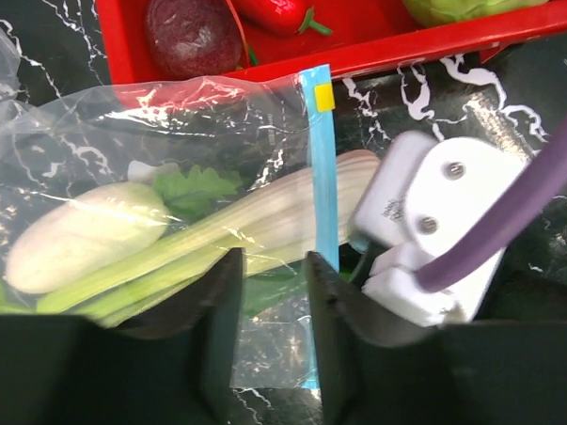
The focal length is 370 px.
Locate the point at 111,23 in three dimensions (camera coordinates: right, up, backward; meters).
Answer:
(-0.097, 0.107, -0.204)

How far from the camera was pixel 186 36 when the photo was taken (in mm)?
206

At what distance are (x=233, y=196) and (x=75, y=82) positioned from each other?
0.554ft

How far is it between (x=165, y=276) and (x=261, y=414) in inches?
5.67

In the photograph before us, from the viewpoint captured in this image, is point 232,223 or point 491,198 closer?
point 491,198

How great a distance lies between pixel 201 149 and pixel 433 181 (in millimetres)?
160

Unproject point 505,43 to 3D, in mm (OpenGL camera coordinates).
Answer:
(125, 95, -206)

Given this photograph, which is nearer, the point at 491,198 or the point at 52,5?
the point at 491,198

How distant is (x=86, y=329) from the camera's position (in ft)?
0.125

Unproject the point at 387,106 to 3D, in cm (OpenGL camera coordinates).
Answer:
(7.7, 7.8, -27.2)

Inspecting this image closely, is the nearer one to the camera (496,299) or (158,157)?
(496,299)

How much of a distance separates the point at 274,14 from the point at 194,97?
0.088m

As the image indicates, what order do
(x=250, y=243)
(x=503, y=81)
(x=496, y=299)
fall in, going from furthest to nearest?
(x=503, y=81) → (x=250, y=243) → (x=496, y=299)

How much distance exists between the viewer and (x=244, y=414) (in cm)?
29.7

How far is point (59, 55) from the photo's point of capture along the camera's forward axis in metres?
0.287

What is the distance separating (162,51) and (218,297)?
174 mm

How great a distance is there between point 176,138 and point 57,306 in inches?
5.76

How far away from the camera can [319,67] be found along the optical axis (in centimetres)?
18.6

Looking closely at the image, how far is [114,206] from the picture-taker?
0.247m

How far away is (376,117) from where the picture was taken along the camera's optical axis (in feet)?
0.895

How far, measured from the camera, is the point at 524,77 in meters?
0.263

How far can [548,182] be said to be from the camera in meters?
0.070

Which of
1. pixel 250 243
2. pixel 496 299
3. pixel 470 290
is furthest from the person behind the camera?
pixel 250 243
